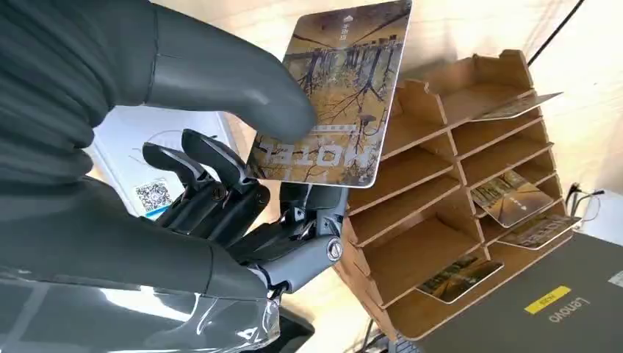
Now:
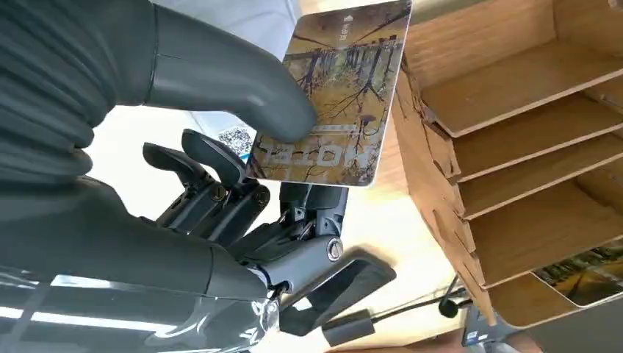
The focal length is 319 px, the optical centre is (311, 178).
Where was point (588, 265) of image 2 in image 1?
[451, 274]
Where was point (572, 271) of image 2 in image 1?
[442, 280]
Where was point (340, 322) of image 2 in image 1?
out of view
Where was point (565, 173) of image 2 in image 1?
[422, 204]
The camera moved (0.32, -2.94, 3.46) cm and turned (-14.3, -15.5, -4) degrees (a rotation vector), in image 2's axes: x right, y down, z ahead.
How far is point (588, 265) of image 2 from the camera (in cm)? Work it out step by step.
Match in image 1: (451, 274)
Lens distortion: small
Without the rotation = (451, 274) rotated by (14.3, 15.5, 4) degrees = (554, 214)
Disparity in y = 214 - 265 = -51 px
Pixels from centre = 214 - 178 = 36 px
Depth = (focal length * move down - pixels from centre * move ahead) / disparity = (319 * (-2.94) - 36 * 3.46) / (-51) = (-937.86 - 124.56) / (-51) = -1062.42 / (-51) = 20.8 cm
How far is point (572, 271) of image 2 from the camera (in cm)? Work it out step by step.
Match in image 1: (442, 280)
Lens distortion: small
Without the rotation = (442, 280) rotated by (14.3, 15.5, 4) degrees = (541, 219)
Disparity in y = 219 - 271 = -52 px
Pixels from centre = 219 - 178 = 41 px
Depth = (focal length * move down - pixels from centre * move ahead) / disparity = (319 * (-2.94) - 41 * 3.46) / (-52) = (-937.86 - 141.86) / (-52) = -1079.72 / (-52) = 20.8 cm
